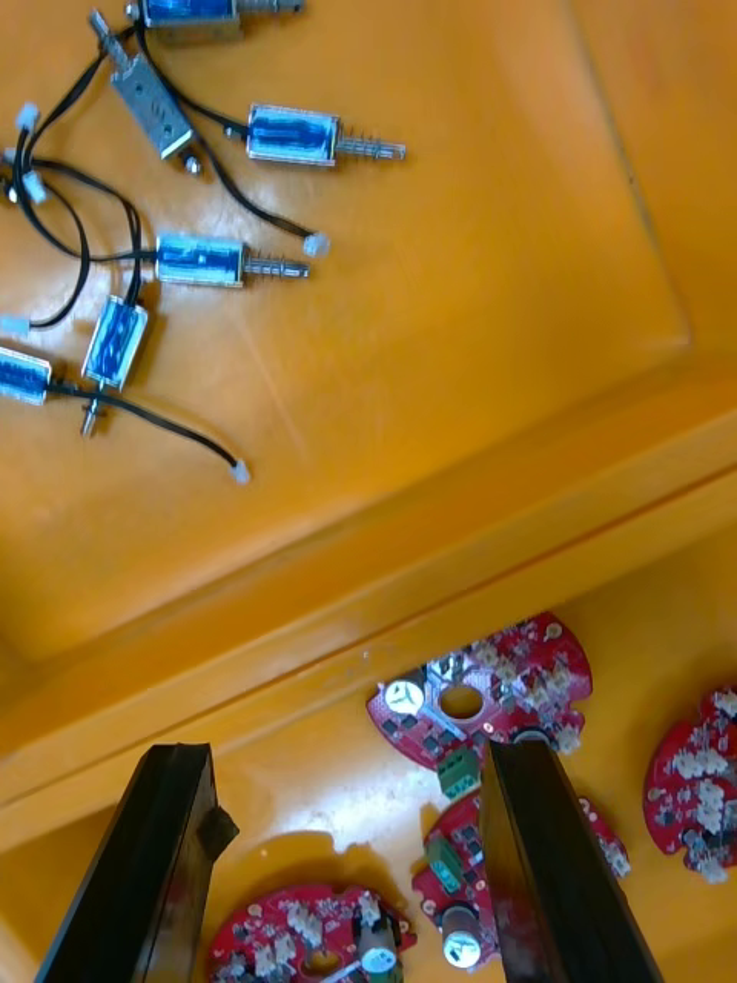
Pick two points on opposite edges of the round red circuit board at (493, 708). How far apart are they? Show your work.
Actual size ~ 8.7 cm
Edges: (398, 749), (588, 669)
Size in the image = sqrt((588 - 398)**2 + (749 - 669)**2) = 206 px
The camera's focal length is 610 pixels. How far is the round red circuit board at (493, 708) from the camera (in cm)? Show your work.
Depth = focal length * actual size / size in the image = 610 * 8.7 / 206 = 25.8 cm
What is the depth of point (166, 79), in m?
0.20
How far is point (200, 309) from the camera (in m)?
0.22
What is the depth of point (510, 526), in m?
0.18
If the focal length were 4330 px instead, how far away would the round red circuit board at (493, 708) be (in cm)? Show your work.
Depth = focal length * actual size / size in the image = 4330 * 8.7 / 206 = 182.9 cm
